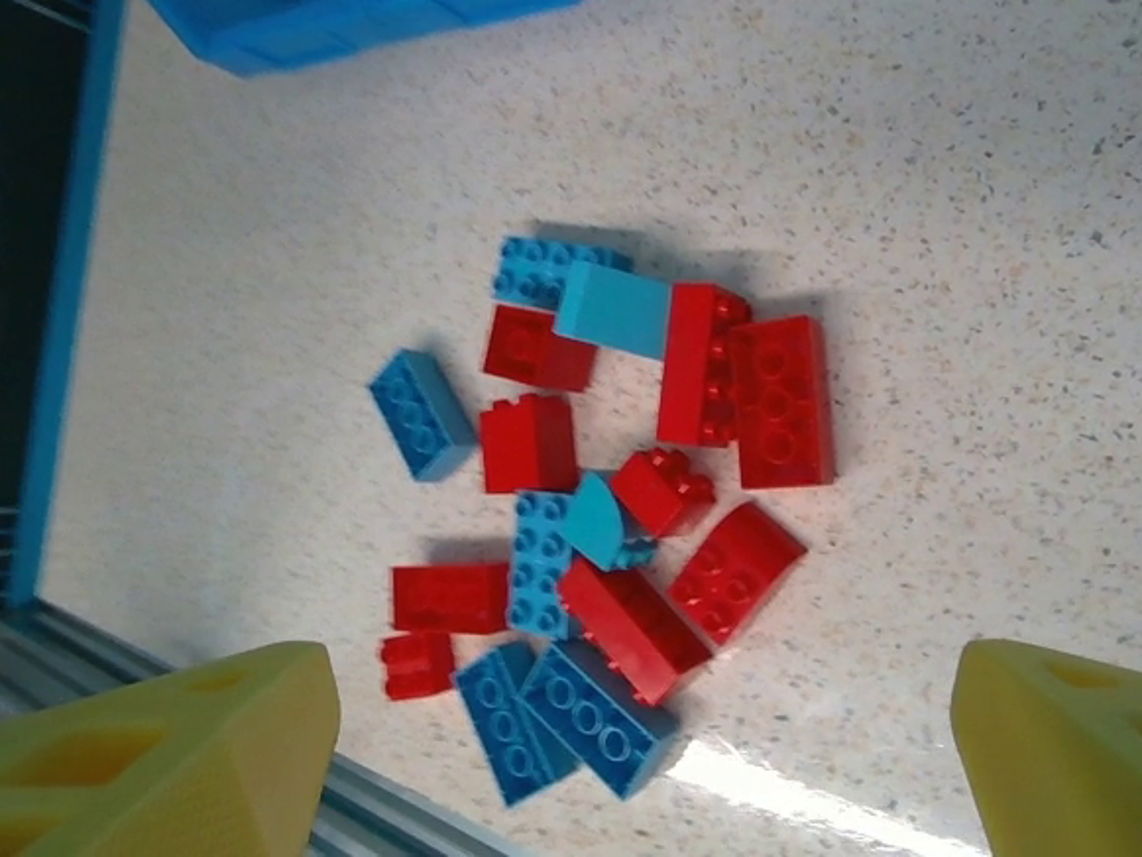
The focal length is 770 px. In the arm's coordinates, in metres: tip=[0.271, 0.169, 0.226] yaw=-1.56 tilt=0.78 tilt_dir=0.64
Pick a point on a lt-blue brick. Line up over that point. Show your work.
Lt-blue brick: at (614, 307)
Spot straight below the gripper: (941, 560)
Error right in the picture ≈ -0.113 m
Error up in the picture ≈ 0.101 m
Picture right, in the arm's axes = (cos(yaw), sin(yaw)) = (cos(-1.56), sin(-1.56)) = (0.011, -1.000)
Picture up, in the arm's axes = (-sin(yaw), cos(yaw)) = (1.000, 0.011)
Move = error right × picture right + error up × picture up = -0.113 × (0.011, -1.000) + 0.101 × (1.000, 0.011) = (0.100, 0.114) m
Goal = tip + move = (0.271, 0.169) + (0.100, 0.114) = (0.371, 0.283) m
Length of the move = √(0.100² + 0.114²) = 0.152 m
Lined up before the move (within 0.02 m)? 0.152 ≥ 0.02, so no
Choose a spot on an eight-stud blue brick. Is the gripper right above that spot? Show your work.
Eight-stud blue brick: at (539, 551)
Spot straight below the gripper: (941, 560)
Error right in the picture ≈ -0.165 m
Error up in the picture ≈ 0.001 m
Picture right, in the arm's axes = (cos(yaw), sin(yaw)) = (cos(-1.56), sin(-1.56)) = (0.011, -1.000)
Picture up, in the arm's axes = (-sin(yaw), cos(yaw)) = (1.000, 0.011)
Move = error right × picture right + error up × picture up = -0.165 × (0.011, -1.000) + 0.001 × (1.000, 0.011) = (-0.001, 0.165) m
Goal = tip + move = (0.271, 0.169) + (-0.001, 0.165) = (0.270, 0.334) m
Length of the move = √((-0.001)² + 0.165²) = 0.165 m
Lined up (within 0.02 m)? 0.165 ≥ 0.02, so no
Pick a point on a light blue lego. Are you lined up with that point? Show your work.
Light blue lego: at (622, 738)
Spot straight below the gripper: (941, 560)
Error right in the picture ≈ -0.127 m
Error up in the picture ≈ -0.075 m
Picture right, in the arm's axes = (cos(yaw), sin(yaw)) = (cos(-1.56), sin(-1.56)) = (0.011, -1.000)
Picture up, in the arm's axes = (-sin(yaw), cos(yaw)) = (1.000, 0.011)
Move = error right × picture right + error up × picture up = -0.127 × (0.011, -1.000) + (-0.075) × (1.000, 0.011) = (-0.076, 0.126) m
Goal = tip + move = (0.271, 0.169) + (-0.076, 0.126) = (0.195, 0.295) m
Length of the move = √((-0.076)² + 0.126²) = 0.147 m
Lined up (within 0.02 m)? 0.147 ≥ 0.02, so no
